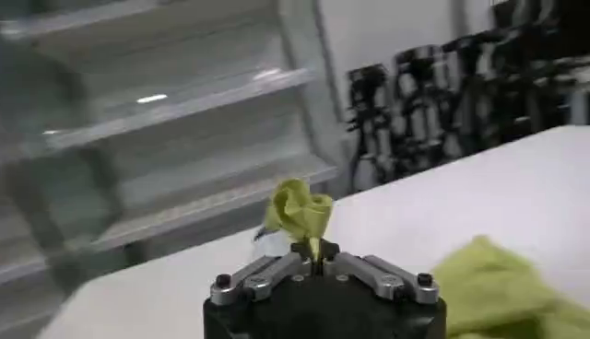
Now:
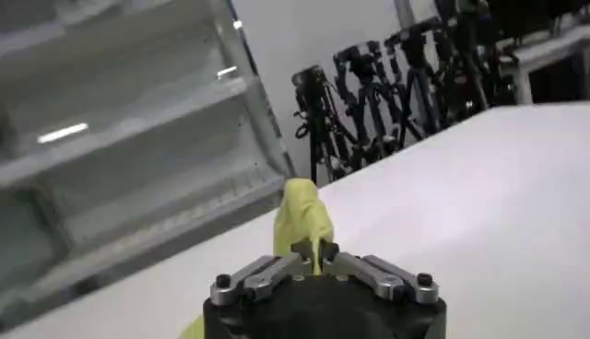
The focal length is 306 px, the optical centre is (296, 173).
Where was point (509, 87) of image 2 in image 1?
[560, 106]
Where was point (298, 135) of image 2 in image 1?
[347, 129]
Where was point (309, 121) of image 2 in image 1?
[359, 117]
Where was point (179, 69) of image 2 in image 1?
[240, 53]
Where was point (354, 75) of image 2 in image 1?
[410, 76]
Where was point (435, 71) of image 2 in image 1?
[487, 82]
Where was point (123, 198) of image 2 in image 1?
[173, 170]
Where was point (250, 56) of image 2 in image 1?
[324, 46]
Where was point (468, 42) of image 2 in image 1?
[525, 56]
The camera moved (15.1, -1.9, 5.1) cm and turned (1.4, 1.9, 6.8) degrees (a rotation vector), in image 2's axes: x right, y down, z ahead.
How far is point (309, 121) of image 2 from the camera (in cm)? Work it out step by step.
Same point in image 1: (359, 117)
Lens distortion: small
With the camera's turn undone = (359, 117) rotated by (-1.4, -1.9, -6.8) degrees = (342, 119)
Parallax in x = 342 - 309 = 33 px
Pixels from centre = 342 - 296 = 46 px
Depth = (focal length * move right - pixels from centre * move ahead) / parallax = (306 * 15.1 - 46 * 5.1) / 33 = (4620.6 - 234.6) / 33 = 4386 / 33 = 132.9 cm
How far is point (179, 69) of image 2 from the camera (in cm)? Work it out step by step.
Same point in image 1: (240, 53)
Lens distortion: small
With the camera's turn undone = (240, 53) rotated by (-1.4, -1.9, -6.8) degrees = (217, 69)
Parallax in x = 217 - 179 = 38 px
Pixels from centre = 217 - 296 = -79 px
Depth = (focal length * move right - pixels from centre * move ahead) / parallax = (306 * 15.1 - (-79) * 5.1) / 38 = (4620.6 - (-402.9)) / 38 = 5023.5 / 38 = 132.2 cm
